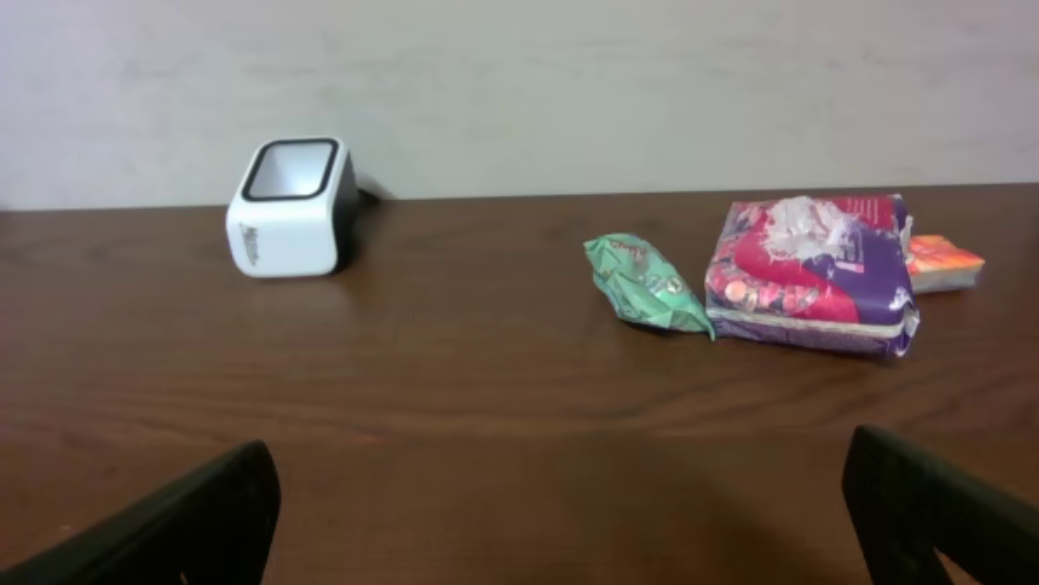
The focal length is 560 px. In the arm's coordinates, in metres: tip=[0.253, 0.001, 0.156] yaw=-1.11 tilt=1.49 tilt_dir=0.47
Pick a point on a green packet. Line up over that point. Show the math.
Green packet: at (642, 283)
Going straight down, the gripper lands: below the picture
Gap right in the picture ≈ 0.056 m
Gap up in the picture ≈ 0.278 m
Picture right, in the arm's axes = (cos(yaw), sin(yaw)) = (cos(-1.11), sin(-1.11)) = (0.445, -0.896)
Picture up, in the arm's axes = (-sin(yaw), cos(yaw)) = (0.896, 0.445)
Move = gap right × picture right + gap up × picture up = 0.056 × (0.445, -0.896) + 0.278 × (0.896, 0.445) = (0.274, 0.074) m
New position = tip + move = (0.253, 0.001) + (0.274, 0.074) = (0.527, 0.075) m
Distance to move = √(0.274² + 0.074²) = 0.284 m
Lined up before moving (within 0.02 m)? 0.284 ≥ 0.02, so no
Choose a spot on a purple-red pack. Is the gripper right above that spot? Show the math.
Purple-red pack: at (807, 276)
Going straight down, the gripper lands: below the picture
Gap right in the picture ≈ 0.157 m
Gap up in the picture ≈ 0.250 m
Picture right, in the arm's axes = (cos(yaw), sin(yaw)) = (cos(-1.11), sin(-1.11)) = (0.445, -0.896)
Picture up, in the arm's axes = (-sin(yaw), cos(yaw)) = (0.896, 0.445)
Move = gap right × picture right + gap up × picture up = 0.157 × (0.445, -0.896) + 0.250 × (0.896, 0.445) = (0.294, -0.029) m
New position = tip + move = (0.253, 0.001) + (0.294, -0.029) = (0.547, -0.028) m
Distance to move = √(0.294² + (-0.029)²) = 0.295 m
Lined up (within 0.02 m)? 0.295 ≥ 0.02, so no
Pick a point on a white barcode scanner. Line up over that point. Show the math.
White barcode scanner: at (295, 203)
Going straight down, the gripper lands: below the picture
Gap right in the picture ≈ -0.213 m
Gap up in the picture ≈ 0.357 m
Picture right, in the arm's axes = (cos(yaw), sin(yaw)) = (cos(-1.11), sin(-1.11)) = (0.445, -0.896)
Picture up, in the arm's axes = (-sin(yaw), cos(yaw)) = (0.896, 0.445)
Move = gap right × picture right + gap up × picture up = -0.213 × (0.445, -0.896) + 0.357 × (0.896, 0.445) = (0.225, 0.350) m
New position = tip + move = (0.253, 0.001) + (0.225, 0.350) = (0.478, 0.351) m
Distance to move = √(0.225² + 0.350²) = 0.416 m
Lined up before moving (within 0.02 m)? 0.416 ≥ 0.02, so no
